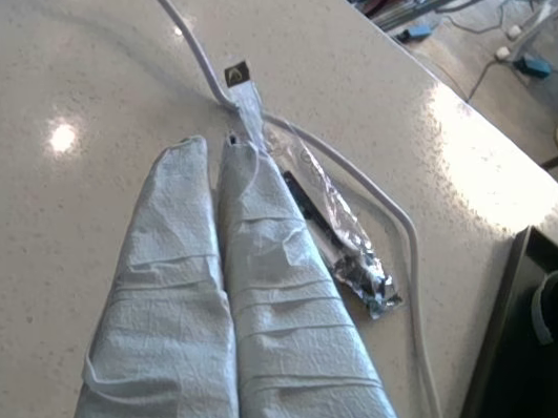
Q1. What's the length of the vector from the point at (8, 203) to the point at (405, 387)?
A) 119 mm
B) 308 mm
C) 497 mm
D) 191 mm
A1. B

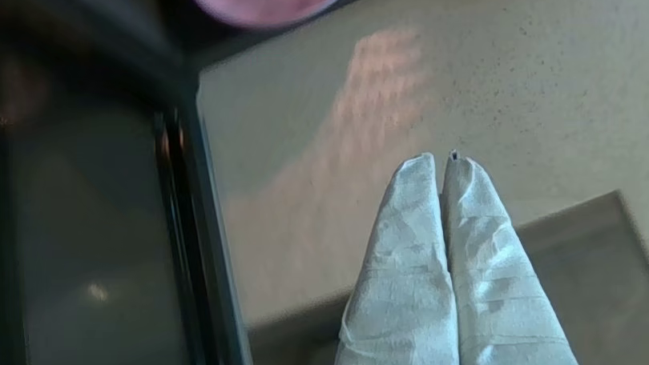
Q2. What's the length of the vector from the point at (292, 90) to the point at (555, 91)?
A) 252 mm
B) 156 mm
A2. A

